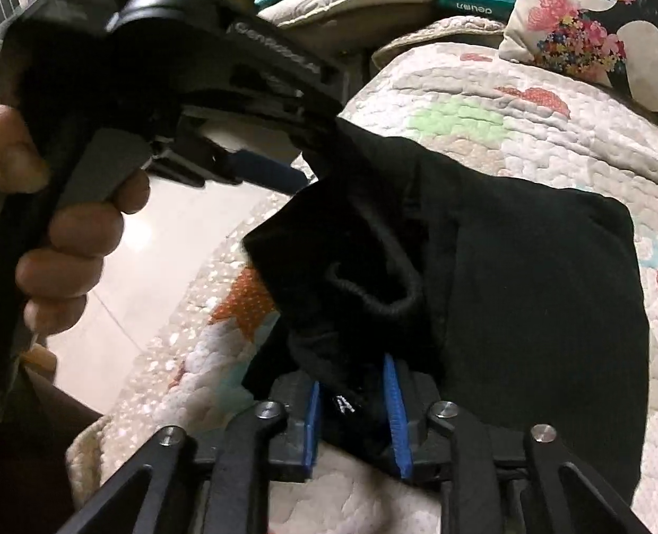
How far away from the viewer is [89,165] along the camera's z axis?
0.081 meters

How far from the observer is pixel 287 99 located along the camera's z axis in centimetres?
10.2

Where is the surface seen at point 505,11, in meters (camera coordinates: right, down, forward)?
(0.262, -0.392, 0.328)

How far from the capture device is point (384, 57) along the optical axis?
453mm

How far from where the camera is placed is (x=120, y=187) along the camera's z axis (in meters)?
0.096

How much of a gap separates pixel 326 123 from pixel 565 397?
15.2 cm

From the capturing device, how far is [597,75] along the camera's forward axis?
0.250 metres

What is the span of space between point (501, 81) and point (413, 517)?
1.370 feet

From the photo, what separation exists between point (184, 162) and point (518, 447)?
0.186 metres

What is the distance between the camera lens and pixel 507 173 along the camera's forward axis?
224 millimetres

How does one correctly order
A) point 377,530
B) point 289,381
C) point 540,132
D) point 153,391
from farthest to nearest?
point 540,132 → point 153,391 → point 377,530 → point 289,381

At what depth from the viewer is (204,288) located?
0.808ft

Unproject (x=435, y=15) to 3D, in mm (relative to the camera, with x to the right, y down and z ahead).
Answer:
(171, -423, 406)

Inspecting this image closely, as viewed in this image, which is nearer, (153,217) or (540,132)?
(540,132)

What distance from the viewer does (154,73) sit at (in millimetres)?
78

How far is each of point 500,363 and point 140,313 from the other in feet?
2.454

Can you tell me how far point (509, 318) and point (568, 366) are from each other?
0.116 ft

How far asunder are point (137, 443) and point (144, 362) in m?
0.065

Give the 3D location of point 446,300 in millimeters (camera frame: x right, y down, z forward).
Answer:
(48, 14, 128)

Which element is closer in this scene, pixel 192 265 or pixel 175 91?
pixel 175 91

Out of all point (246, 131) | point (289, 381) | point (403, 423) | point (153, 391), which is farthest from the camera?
point (246, 131)

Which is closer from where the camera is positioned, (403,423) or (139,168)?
(403,423)

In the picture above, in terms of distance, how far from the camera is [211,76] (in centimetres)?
8.6
